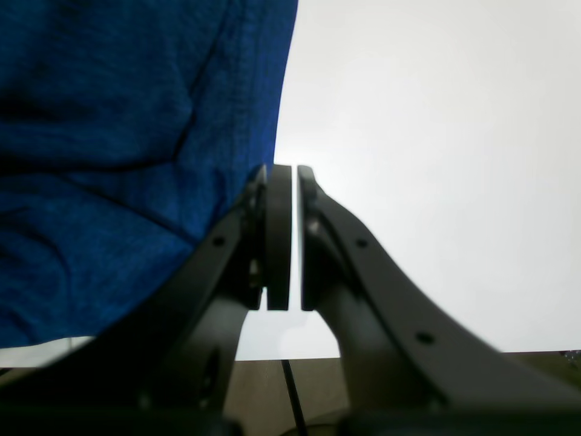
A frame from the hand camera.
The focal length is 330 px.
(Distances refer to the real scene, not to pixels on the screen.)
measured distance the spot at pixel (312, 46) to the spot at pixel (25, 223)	0.151 m
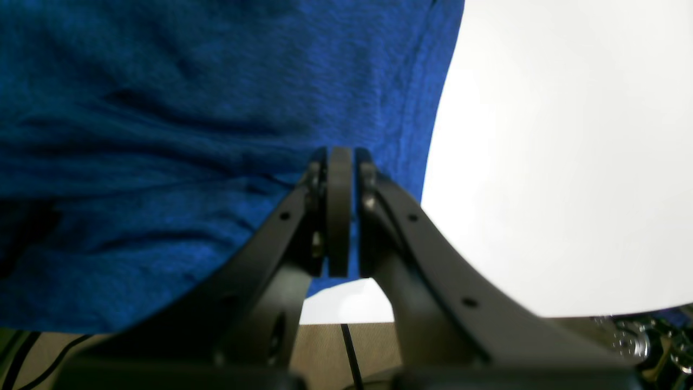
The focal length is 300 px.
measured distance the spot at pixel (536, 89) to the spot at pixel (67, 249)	0.273 m
